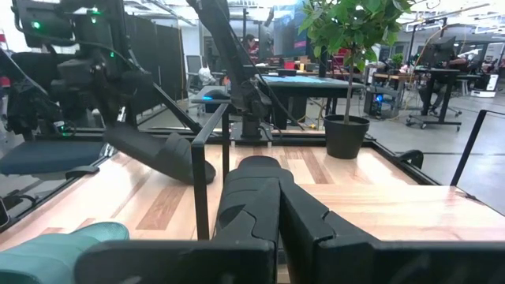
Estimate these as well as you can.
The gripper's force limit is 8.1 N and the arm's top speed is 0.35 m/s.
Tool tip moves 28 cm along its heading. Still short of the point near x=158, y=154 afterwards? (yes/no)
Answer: yes
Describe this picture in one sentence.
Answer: A wooden tabletop with black robot arms and a potted plant stands in a busy indoor workspace, with a dark gripper in the foreground.
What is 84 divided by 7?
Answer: 84 divided by 7 is 12.
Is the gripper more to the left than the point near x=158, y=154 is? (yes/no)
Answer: no
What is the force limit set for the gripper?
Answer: The gripper's force limit is 8.1 N.
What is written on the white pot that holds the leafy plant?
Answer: The pot is black, not white.
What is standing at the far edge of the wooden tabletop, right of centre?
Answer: A potted plant
